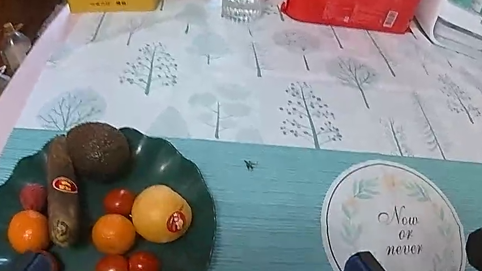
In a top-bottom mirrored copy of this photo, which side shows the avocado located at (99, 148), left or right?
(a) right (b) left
b
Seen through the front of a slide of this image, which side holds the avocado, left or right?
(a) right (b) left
b
